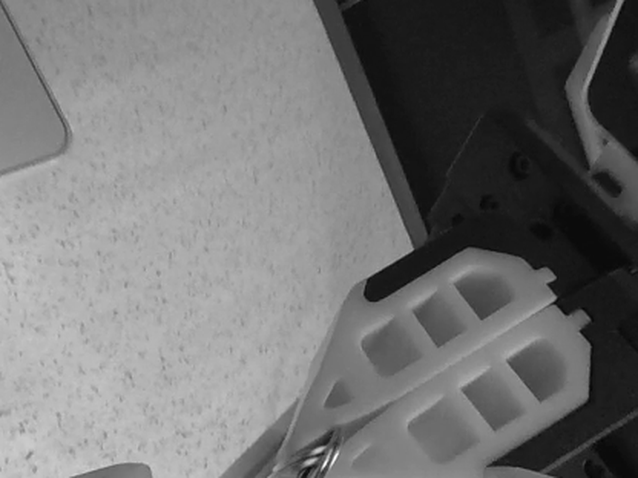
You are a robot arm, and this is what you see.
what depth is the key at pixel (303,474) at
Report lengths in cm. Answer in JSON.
{"estimate_cm": 11.0}
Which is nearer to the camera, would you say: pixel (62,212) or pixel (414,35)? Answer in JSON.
{"estimate": "pixel (62,212)"}
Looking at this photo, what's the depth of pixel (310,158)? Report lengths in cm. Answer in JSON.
{"estimate_cm": 59.8}
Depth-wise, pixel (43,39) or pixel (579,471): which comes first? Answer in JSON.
{"estimate": "pixel (579,471)"}
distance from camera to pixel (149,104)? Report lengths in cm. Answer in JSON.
{"estimate_cm": 45.9}
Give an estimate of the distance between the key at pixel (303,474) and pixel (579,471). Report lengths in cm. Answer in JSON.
{"estimate_cm": 8.2}
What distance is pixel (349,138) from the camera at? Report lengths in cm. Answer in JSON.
{"estimate_cm": 65.6}
